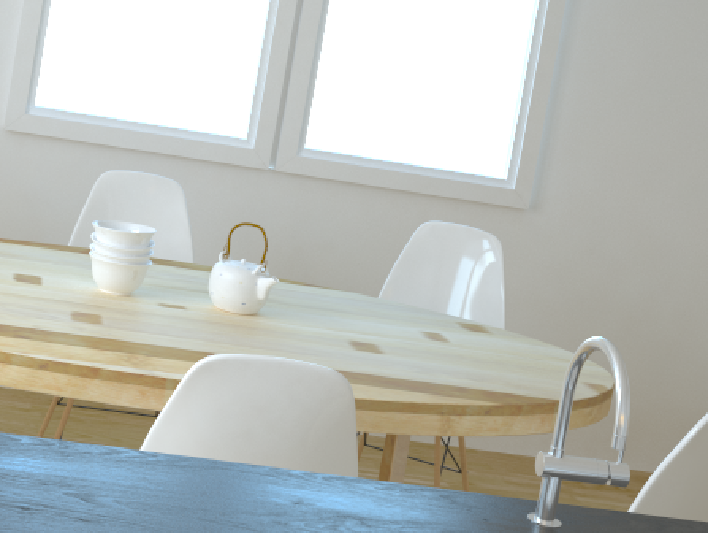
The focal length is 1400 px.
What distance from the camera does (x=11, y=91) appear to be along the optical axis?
4634mm

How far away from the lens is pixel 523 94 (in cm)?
505

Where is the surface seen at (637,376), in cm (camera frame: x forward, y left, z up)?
(539, -103, -39)

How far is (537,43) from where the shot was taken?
5026 mm

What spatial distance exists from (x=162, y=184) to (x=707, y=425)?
208 centimetres

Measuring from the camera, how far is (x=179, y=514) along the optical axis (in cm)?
136

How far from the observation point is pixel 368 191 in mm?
5028

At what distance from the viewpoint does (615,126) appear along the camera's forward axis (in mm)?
5180

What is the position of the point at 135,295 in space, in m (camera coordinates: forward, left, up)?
(3.31, 0.52, -0.07)

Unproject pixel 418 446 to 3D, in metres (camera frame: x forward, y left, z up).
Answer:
(5.20, -0.22, -0.63)

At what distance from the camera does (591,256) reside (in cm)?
526

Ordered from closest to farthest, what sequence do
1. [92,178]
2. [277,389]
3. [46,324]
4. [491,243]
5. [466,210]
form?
[277,389]
[46,324]
[491,243]
[92,178]
[466,210]

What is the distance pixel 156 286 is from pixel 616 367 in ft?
7.11

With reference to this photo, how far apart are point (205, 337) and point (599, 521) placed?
5.11 feet

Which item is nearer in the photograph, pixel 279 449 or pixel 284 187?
pixel 279 449

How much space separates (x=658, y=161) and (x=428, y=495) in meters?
3.87

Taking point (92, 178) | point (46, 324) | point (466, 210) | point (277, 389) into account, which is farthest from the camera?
point (466, 210)

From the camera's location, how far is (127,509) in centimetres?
134

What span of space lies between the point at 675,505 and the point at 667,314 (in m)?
2.82

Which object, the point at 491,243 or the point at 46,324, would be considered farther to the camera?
the point at 491,243

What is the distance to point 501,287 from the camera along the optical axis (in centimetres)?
425

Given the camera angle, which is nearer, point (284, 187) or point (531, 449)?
point (284, 187)

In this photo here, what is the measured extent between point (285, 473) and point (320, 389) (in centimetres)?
73
